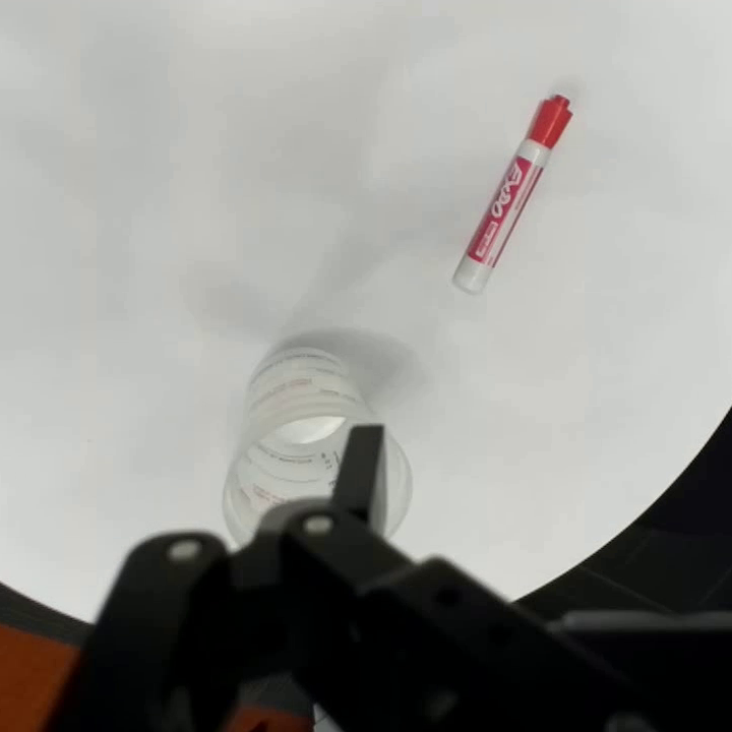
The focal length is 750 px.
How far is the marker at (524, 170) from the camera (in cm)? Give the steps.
Real size ≈ 11.9 cm
Endpoints: (463, 290), (562, 96)
Apparent size = √((562 − 463)² + (290 − 96)²) = 218 px
Distance from the camera = focal length × real size / apparent size = 750 × 11.9 / 218 = 40.9 cm
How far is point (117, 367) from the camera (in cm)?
41.9
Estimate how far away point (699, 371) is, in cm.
53.1
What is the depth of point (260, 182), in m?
0.396
